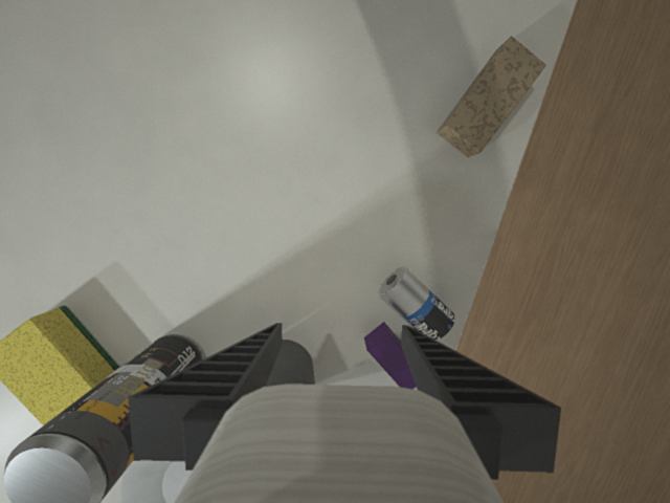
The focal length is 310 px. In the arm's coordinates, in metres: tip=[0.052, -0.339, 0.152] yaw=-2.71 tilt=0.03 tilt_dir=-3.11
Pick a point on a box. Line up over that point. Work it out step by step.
Box: at (491, 97)
Where the gripper would land: (338, 281)
Error right in the picture ≈ 0.116 m
Error up in the picture ≈ 0.151 m
Picture right, in the arm's axes = (cos(yaw), sin(yaw)) = (cos(-2.71), sin(-2.71)) = (-0.908, -0.418)
Picture up, in the arm's axes = (-sin(yaw), cos(yaw)) = (0.418, -0.908)
Move = error right × picture right + error up × picture up = 0.116 × (-0.908, -0.418) + 0.151 × (0.418, -0.908) = (-0.042, -0.186) m
Target = tip + move = (0.052, -0.339) + (-0.042, -0.186) = (0.010, -0.525) m
Distance to move = √((-0.042)² + (-0.186)²) = 0.191 m
Lined up before the move (within 0.02 m)? 0.191 ≥ 0.02, so no
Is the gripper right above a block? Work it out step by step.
Block: at (389, 355)
Where the gripper would land: (338, 281)
Error right in the picture ≈ 0.044 m
Error up in the picture ≈ -0.058 m
Picture right, in the arm's axes = (cos(yaw), sin(yaw)) = (cos(-2.71), sin(-2.71)) = (-0.908, -0.418)
Picture up, in the arm's axes = (-sin(yaw), cos(yaw)) = (0.418, -0.908)
Move = error right × picture right + error up × picture up = 0.044 × (-0.908, -0.418) + (-0.058) × (0.418, -0.908) = (-0.064, 0.034) m
Target = tip + move = (0.052, -0.339) + (-0.064, 0.034) = (-0.012, -0.305) m
Distance to move = √((-0.064)² + 0.034²) = 0.072 m
Lined up (within 0.02 m)? 0.072 ≥ 0.02, so no
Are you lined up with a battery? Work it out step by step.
Battery: at (417, 303)
Where the gripper would land: (338, 281)
Error right in the picture ≈ 0.064 m
Error up in the picture ≈ -0.010 m
Picture right, in the arm's axes = (cos(yaw), sin(yaw)) = (cos(-2.71), sin(-2.71)) = (-0.908, -0.418)
Picture up, in the arm's axes = (-sin(yaw), cos(yaw)) = (0.418, -0.908)
Move = error right × picture right + error up × picture up = 0.064 × (-0.908, -0.418) + (-0.010) × (0.418, -0.908) = (-0.062, -0.018) m
Target = tip + move = (0.052, -0.339) + (-0.062, -0.018) = (-0.010, -0.357) m
Distance to move = √((-0.062)² + (-0.018)²) = 0.065 m
Lined up (within 0.02 m)? 0.065 ≥ 0.02, so no
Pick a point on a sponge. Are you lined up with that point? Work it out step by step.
Sponge: at (52, 363)
Where the gripper would land: (338, 281)
Error right in the picture ≈ -0.239 m
Error up in the picture ≈ -0.063 m
Picture right, in the arm's axes = (cos(yaw), sin(yaw)) = (cos(-2.71), sin(-2.71)) = (-0.908, -0.418)
Picture up, in the arm's axes = (-sin(yaw), cos(yaw)) = (0.418, -0.908)
Move = error right × picture right + error up × picture up = -0.239 × (-0.908, -0.418) + (-0.063) × (0.418, -0.908) = (0.191, 0.157) m
Target = tip + move = (0.052, -0.339) + (0.191, 0.157) = (0.243, -0.182) m
Distance to move = √(0.191² + 0.157²) = 0.247 m
Lined up (within 0.02 m)? 0.247 ≥ 0.02, so no
